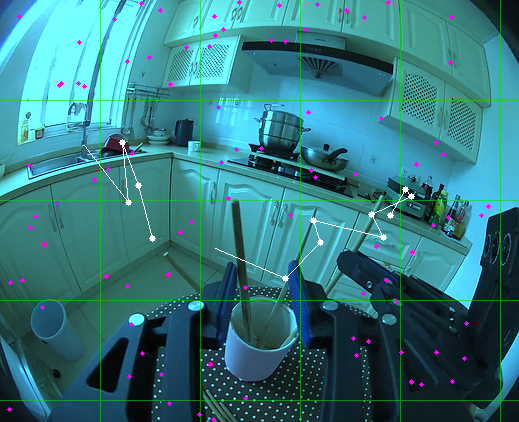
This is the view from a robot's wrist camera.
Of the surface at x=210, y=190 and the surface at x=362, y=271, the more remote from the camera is the surface at x=210, y=190.
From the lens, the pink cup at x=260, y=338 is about 21.0 centimetres away.
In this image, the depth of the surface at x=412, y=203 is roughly 88.7 centimetres.
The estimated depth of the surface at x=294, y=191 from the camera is 101.2 centimetres.
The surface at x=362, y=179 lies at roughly 137.7 centimetres from the camera.
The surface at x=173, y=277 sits 123.6 centimetres from the camera.
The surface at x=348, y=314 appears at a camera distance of 7.3 centimetres.
